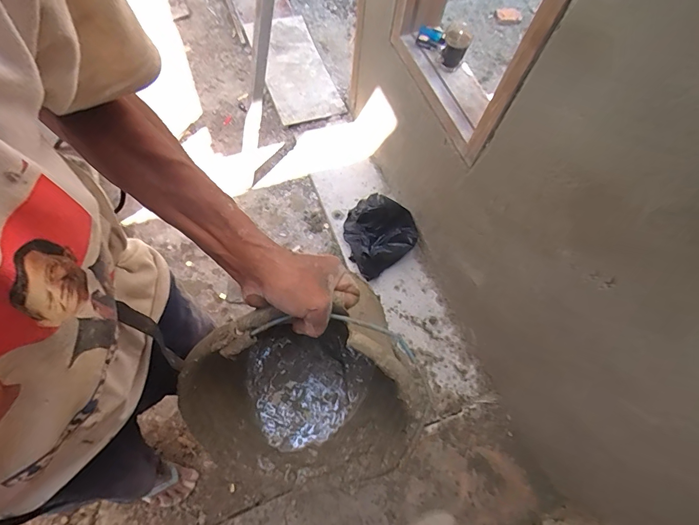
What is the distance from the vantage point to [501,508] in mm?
1200

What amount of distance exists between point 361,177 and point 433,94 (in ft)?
2.100

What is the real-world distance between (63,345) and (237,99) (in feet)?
6.002

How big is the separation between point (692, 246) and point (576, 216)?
205mm

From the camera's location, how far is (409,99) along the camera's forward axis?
48.99 inches

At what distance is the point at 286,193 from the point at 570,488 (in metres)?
1.404

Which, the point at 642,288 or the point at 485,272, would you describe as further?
the point at 485,272

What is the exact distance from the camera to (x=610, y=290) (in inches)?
29.35

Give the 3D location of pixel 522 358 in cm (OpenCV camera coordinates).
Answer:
(51.3, 28.5, 114.0)

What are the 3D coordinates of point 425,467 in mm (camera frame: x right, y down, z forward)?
(243, 655, 1228)

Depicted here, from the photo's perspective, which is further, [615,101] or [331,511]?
[331,511]

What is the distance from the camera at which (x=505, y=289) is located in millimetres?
1098

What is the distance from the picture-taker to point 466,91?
1088 mm

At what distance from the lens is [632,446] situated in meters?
0.816

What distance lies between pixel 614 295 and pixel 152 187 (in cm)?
80.5

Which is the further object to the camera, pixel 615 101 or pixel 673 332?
pixel 673 332

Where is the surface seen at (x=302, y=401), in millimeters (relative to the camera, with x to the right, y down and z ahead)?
(-73, 218, 602)

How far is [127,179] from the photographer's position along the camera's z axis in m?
0.370

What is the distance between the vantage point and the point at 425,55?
3.698 feet

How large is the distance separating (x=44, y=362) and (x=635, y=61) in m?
0.758

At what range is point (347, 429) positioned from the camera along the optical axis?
0.580 meters

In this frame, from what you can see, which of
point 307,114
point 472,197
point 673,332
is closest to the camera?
point 673,332

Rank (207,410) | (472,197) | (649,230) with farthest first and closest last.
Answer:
(472,197) > (649,230) > (207,410)
